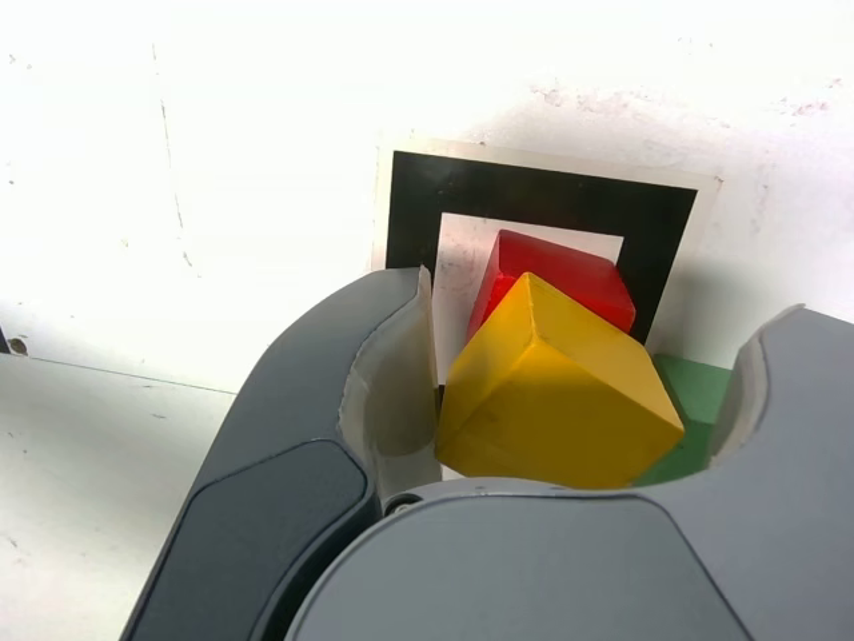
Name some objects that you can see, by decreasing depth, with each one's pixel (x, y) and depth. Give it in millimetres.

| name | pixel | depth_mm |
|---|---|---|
| green cube | [697, 390] | 174 |
| red cube | [594, 282] | 156 |

